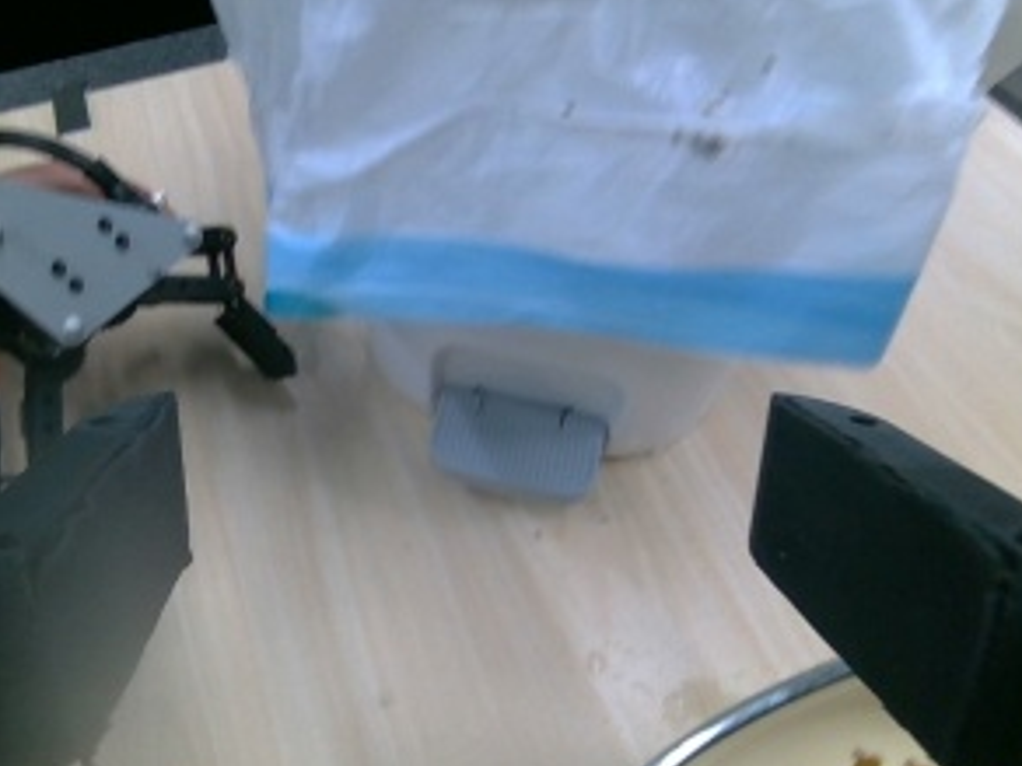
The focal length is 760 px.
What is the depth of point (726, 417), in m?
0.34
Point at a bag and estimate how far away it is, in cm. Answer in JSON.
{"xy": [621, 152], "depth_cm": 15.4}
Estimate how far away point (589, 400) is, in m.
0.30
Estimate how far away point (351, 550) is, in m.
0.32
